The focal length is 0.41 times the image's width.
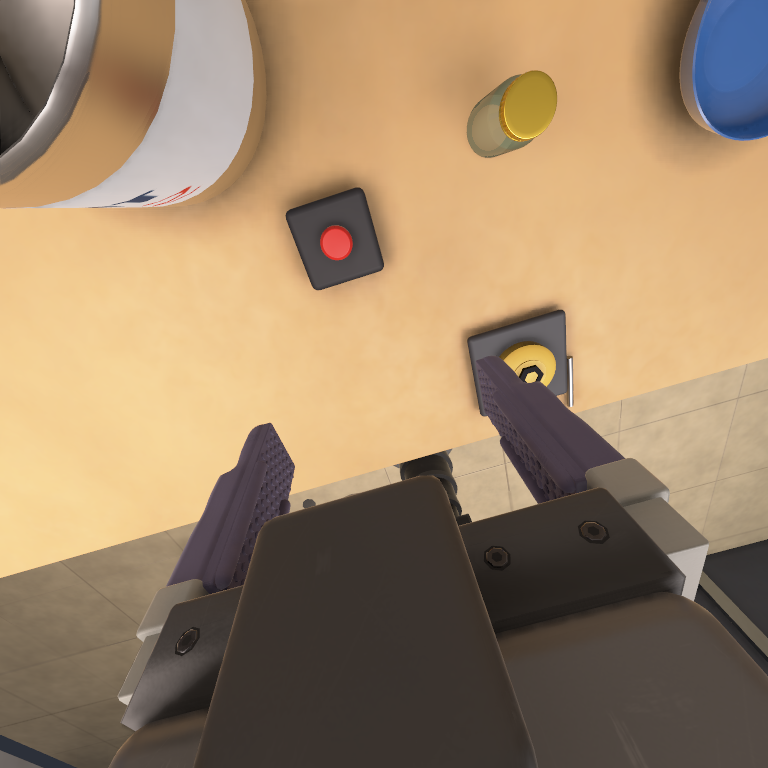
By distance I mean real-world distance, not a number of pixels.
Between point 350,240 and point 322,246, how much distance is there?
32mm

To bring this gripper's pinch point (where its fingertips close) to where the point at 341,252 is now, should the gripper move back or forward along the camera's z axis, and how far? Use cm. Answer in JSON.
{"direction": "forward", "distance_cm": 22.0}

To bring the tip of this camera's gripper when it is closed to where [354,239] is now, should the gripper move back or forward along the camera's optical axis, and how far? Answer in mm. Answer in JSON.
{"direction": "forward", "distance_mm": 227}

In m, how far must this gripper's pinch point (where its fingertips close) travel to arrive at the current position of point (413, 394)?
0.371

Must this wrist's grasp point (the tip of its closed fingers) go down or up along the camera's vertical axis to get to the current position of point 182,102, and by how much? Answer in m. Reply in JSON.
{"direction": "up", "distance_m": 0.181}

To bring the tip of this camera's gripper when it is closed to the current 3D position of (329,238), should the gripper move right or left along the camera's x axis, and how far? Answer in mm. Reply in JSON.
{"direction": "left", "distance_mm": 58}

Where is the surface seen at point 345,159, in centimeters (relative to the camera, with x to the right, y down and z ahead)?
(-4.3, -25.0, 37.6)

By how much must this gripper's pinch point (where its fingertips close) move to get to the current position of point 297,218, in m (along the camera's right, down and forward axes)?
(-0.093, -0.196, 0.212)

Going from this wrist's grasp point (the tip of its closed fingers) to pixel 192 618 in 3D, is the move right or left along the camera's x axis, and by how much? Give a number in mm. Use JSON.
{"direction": "left", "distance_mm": 37}

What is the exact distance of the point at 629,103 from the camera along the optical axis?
0.376m

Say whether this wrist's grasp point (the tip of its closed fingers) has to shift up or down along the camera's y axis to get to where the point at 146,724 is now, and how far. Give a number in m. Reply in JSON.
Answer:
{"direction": "down", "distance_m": 0.042}

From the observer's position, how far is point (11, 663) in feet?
7.135

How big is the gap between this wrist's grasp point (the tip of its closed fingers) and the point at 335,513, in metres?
0.105

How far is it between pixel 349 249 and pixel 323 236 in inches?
1.21

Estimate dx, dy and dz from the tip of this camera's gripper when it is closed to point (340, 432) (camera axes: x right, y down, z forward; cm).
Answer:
(-6.9, 6.4, 38.9)

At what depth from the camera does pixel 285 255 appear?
0.416 meters

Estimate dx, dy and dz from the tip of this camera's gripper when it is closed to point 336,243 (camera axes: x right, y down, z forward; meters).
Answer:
(-0.051, -0.170, 0.216)

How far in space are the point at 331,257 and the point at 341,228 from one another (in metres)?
0.032

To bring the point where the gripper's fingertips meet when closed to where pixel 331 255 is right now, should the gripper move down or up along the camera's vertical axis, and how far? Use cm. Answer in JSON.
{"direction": "up", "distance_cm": 15.9}

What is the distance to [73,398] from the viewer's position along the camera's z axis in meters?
0.477
